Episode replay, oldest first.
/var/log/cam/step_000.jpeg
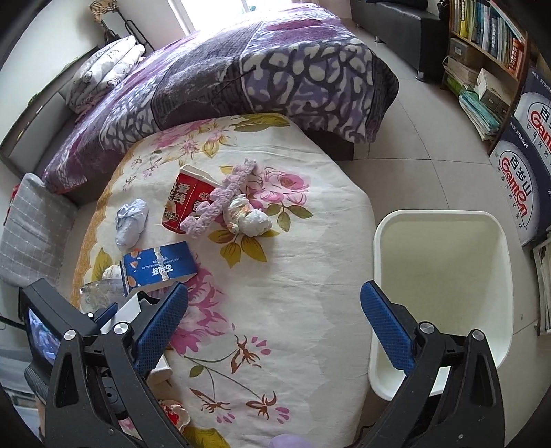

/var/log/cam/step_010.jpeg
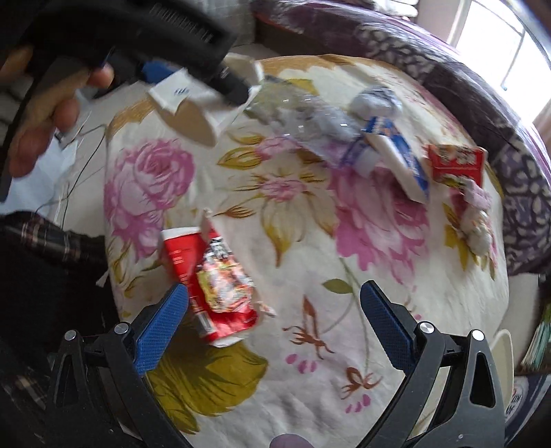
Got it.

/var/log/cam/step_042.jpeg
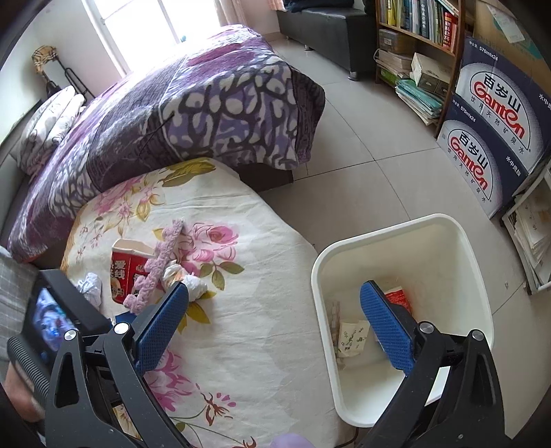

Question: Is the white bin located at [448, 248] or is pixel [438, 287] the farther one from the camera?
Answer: I'd go with pixel [438, 287].

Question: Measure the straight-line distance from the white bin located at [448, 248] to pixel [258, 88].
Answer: About 417 mm, straight-line.

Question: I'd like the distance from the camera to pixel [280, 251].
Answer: About 250 mm from the camera.

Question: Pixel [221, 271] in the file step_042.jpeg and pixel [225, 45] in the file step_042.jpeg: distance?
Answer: Looks like 724 mm.

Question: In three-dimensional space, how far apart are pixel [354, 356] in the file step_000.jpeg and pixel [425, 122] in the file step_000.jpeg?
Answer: roughly 833 mm

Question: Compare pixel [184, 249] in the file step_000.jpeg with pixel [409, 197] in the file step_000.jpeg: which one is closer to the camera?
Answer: Pretty sure it's pixel [184, 249] in the file step_000.jpeg.

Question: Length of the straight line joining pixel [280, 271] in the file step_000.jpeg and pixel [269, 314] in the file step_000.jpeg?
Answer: About 50 mm apart.

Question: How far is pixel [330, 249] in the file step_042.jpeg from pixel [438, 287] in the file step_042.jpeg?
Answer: About 226 mm.

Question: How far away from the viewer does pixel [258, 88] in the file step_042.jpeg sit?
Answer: Pixel [258, 88] in the file step_042.jpeg sits about 338 mm away.

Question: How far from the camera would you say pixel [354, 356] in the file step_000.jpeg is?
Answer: Estimated at 176 mm.

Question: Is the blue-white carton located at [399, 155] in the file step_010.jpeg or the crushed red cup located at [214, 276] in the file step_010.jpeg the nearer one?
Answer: The crushed red cup is nearer.

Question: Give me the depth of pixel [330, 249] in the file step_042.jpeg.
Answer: Estimated at 232 mm.

